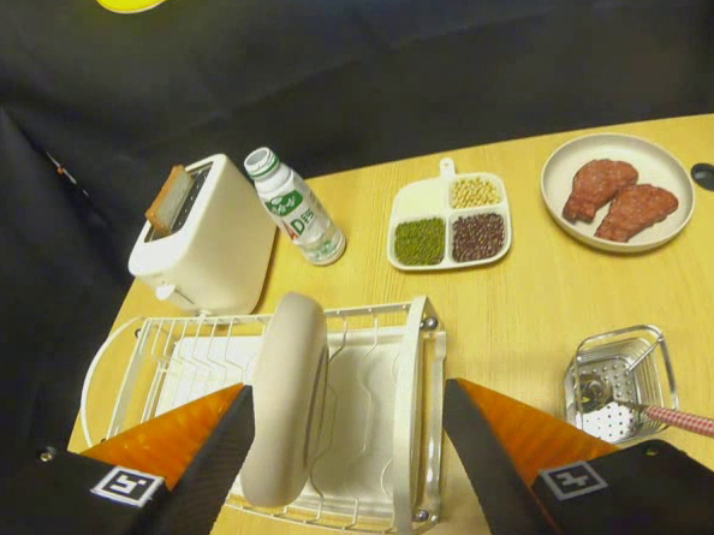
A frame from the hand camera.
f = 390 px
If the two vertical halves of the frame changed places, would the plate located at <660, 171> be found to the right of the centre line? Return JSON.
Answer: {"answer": "no"}
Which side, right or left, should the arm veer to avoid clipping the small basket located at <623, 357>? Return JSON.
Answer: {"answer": "left"}
